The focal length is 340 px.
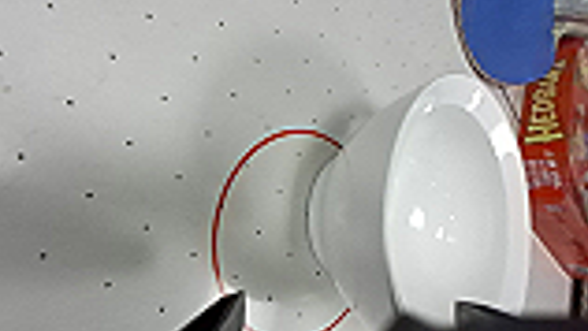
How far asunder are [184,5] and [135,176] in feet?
0.268

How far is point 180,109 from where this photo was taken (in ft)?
0.502

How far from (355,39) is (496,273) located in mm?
176

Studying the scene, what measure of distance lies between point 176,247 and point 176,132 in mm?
52

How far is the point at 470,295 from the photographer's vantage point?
20.3cm

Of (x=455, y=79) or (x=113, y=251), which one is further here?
(x=455, y=79)

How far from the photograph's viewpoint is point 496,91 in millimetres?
389

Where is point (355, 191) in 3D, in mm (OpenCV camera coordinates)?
(25, 11, 139)

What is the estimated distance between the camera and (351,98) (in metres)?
0.227

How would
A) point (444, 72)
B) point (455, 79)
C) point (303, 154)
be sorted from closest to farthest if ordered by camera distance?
1. point (455, 79)
2. point (303, 154)
3. point (444, 72)

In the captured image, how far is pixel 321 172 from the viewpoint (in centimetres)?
19.7

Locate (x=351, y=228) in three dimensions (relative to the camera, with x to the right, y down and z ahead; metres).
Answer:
(0.023, 0.026, 0.137)

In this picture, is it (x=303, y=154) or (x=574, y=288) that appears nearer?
(x=303, y=154)

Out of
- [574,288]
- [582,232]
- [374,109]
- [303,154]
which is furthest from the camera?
[574,288]

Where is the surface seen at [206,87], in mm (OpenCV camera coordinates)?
(-42, -37, 161)

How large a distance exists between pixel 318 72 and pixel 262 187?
0.081m

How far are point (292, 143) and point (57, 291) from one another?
125 millimetres

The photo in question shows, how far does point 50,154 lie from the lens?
0.124m

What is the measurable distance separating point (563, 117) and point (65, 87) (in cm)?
48.7

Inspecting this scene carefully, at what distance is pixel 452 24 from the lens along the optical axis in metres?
0.331

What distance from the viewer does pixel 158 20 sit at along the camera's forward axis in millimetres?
148

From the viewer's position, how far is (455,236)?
22.2 cm

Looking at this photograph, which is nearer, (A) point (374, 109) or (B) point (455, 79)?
(B) point (455, 79)
